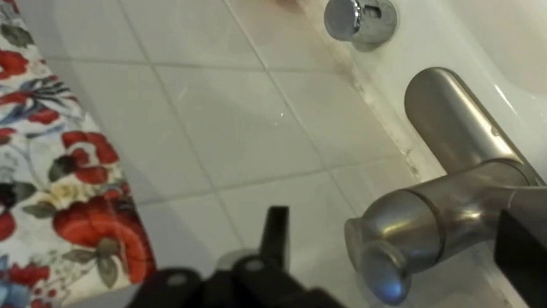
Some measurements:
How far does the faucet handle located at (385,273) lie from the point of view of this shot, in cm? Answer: 24.7 cm
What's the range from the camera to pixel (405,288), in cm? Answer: 24.3 cm
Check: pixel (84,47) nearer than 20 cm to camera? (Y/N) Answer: N
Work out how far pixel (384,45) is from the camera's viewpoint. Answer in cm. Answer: 45.8 cm
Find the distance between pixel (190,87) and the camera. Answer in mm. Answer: 356 mm
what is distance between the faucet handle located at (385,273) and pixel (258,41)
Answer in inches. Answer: 10.7 in
